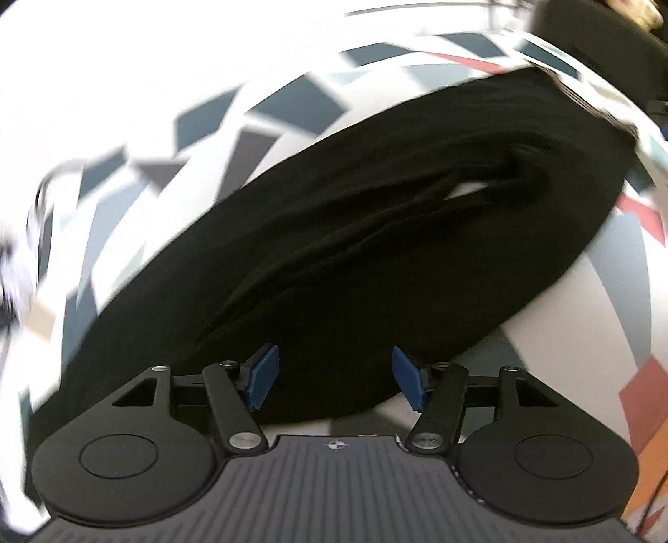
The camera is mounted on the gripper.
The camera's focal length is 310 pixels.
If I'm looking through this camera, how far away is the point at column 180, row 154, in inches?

12.7 inches

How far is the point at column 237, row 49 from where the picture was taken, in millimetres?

344 millimetres

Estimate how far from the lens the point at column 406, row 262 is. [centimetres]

18.4 centimetres

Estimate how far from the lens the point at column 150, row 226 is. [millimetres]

274 millimetres

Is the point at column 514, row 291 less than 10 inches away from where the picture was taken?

Yes

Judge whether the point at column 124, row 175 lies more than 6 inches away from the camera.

Yes

